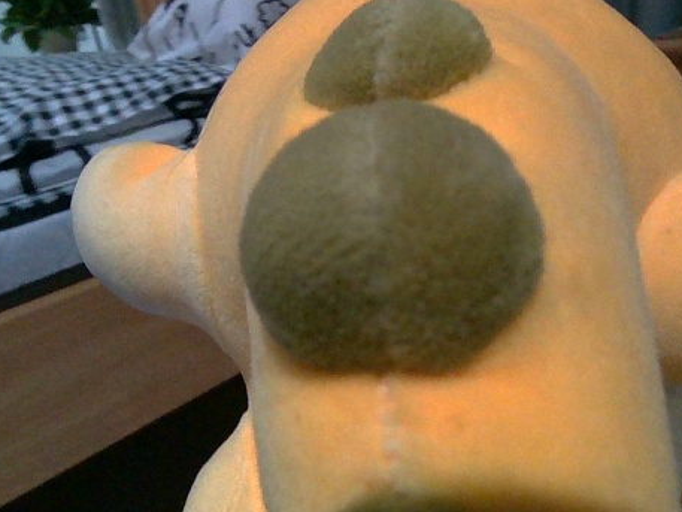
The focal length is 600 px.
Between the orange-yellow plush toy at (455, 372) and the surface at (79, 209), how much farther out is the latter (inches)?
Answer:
3.6
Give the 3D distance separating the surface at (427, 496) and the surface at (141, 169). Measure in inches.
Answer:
4.5
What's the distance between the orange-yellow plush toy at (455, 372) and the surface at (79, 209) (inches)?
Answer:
4.7
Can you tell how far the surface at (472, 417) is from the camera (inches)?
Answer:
2.0
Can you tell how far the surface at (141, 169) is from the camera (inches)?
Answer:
5.6
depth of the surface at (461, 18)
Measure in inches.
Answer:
2.5
